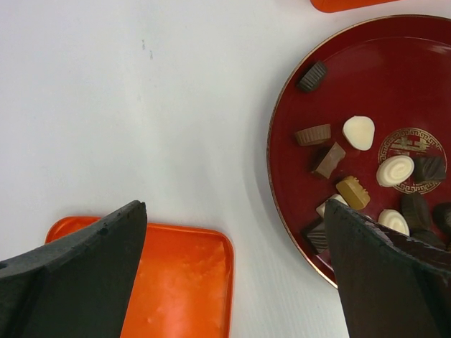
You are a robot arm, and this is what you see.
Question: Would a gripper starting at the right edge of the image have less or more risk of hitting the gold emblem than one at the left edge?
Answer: More.

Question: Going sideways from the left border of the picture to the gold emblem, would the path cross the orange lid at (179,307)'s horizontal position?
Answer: Yes.

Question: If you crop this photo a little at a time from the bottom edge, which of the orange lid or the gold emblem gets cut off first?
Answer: The orange lid.

